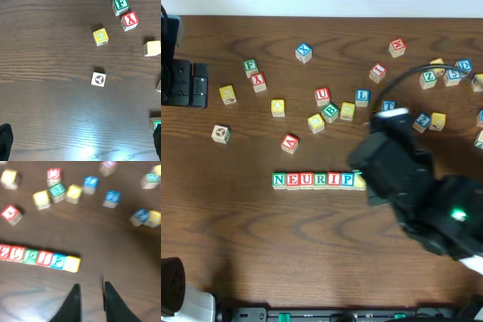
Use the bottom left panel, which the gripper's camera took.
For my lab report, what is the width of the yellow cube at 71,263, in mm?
32 millimeters
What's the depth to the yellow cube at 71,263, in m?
0.328 meters
